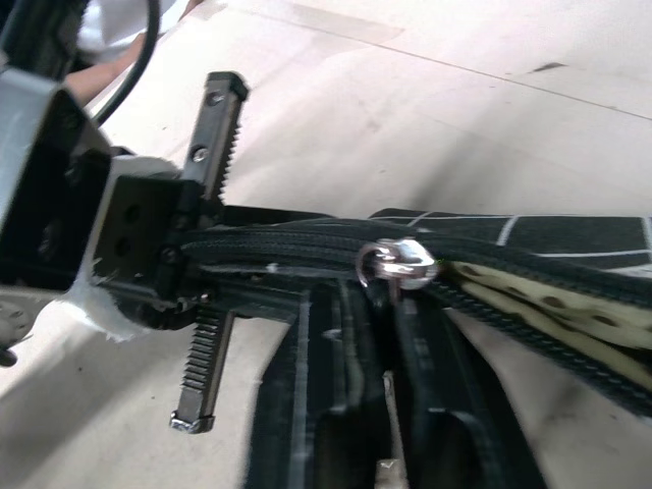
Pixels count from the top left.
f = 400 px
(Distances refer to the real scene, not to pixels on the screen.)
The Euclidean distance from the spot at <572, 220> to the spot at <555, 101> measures 92 mm.
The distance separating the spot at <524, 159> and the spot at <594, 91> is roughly 47 mm.
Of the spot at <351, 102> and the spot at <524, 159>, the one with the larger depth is the spot at <351, 102>.
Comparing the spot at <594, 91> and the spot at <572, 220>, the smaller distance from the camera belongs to the spot at <572, 220>.
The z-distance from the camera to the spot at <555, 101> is 194 mm.
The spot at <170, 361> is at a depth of 222 mm.
